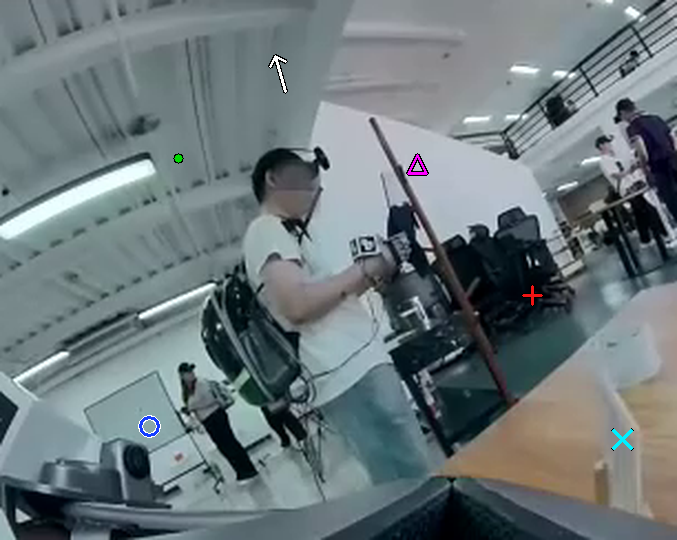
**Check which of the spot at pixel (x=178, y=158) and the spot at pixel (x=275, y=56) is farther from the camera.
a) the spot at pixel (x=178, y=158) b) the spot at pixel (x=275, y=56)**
a)

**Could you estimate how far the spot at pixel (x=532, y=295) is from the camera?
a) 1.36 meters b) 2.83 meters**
b)

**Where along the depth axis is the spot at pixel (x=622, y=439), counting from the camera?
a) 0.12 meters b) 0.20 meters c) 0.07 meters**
a)

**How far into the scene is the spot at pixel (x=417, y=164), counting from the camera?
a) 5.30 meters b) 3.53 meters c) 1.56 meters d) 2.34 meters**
b)

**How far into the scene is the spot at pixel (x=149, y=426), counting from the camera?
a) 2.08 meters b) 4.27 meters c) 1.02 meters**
b)

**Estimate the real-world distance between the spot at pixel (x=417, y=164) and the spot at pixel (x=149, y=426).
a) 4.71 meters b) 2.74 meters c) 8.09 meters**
a)

